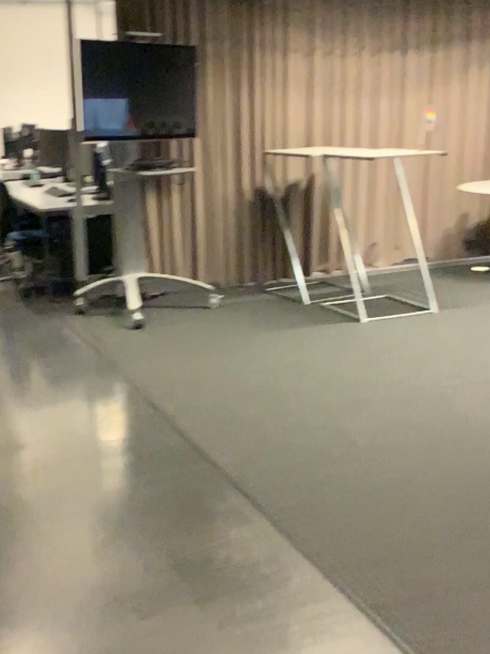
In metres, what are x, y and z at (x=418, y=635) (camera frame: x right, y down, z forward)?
(0.50, 0.89, 2.58)

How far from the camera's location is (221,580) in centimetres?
289

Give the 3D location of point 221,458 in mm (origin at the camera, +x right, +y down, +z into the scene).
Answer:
(-104, 575, 3873)

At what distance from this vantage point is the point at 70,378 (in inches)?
193

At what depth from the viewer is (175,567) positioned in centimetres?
296

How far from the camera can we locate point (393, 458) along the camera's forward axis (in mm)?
3848

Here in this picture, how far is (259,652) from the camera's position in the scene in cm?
251

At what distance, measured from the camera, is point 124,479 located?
3.66m

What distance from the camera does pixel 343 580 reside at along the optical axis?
2881 millimetres

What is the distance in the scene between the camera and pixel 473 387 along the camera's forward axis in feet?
15.5

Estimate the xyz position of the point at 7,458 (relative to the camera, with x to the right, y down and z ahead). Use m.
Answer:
(-1.05, 0.58, 3.84)

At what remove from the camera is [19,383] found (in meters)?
4.81
